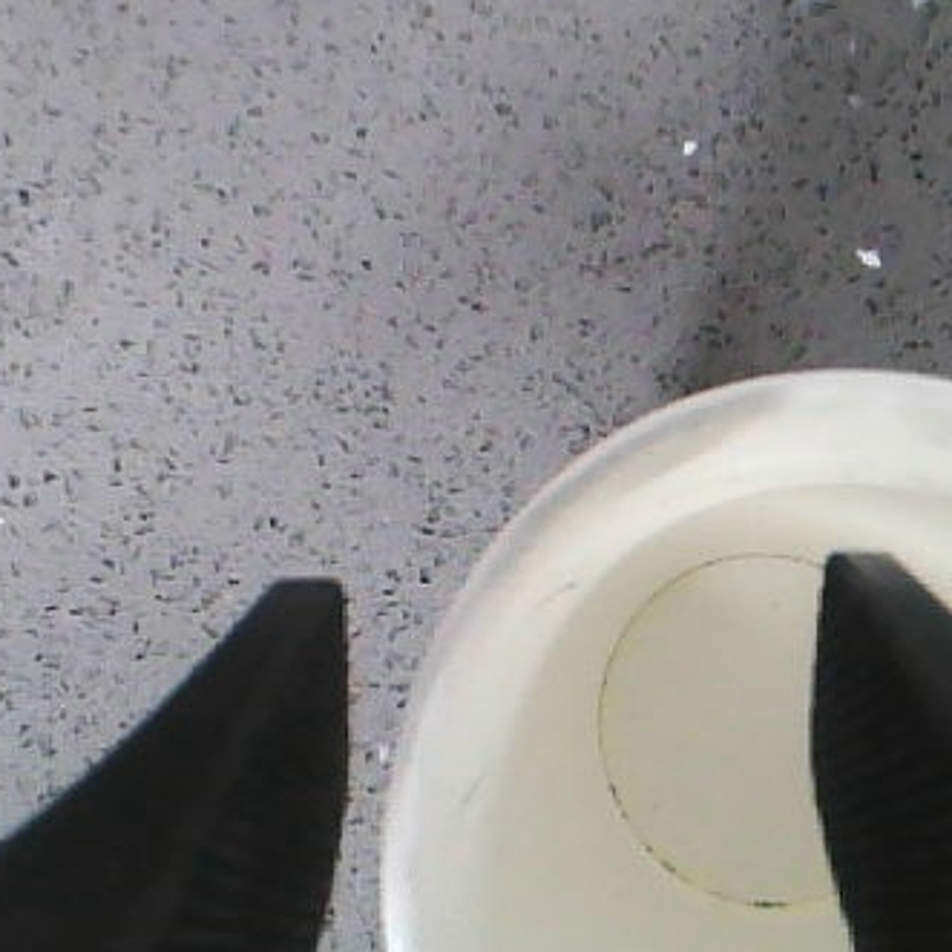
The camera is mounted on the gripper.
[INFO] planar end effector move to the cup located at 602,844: 0.003 m right and 0.089 m down
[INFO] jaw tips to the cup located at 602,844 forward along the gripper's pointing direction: 0.073 m
